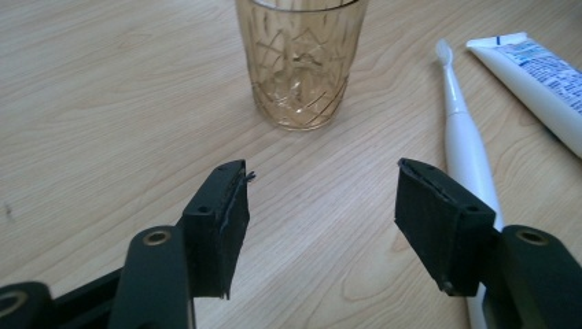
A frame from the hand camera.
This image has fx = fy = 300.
Camera-to-mug located at <299, 62> range? Reply in plain English. Looks like 16.7cm.
Point <136, 141> is how far from the camera? Reply in plain English. That's 22.4cm.
Please report the distance between the lens and point <379, 285>. Reply in plain English. Looks like 17.5cm.
Which has the larger depth value, point <430, 156> or point <253, 232>? Reply in plain English. I think point <430, 156>.
Checking: how far is point <446, 281> from my camera right now? Reply in plain English. Point <446, 281> sits about 7.5cm away.
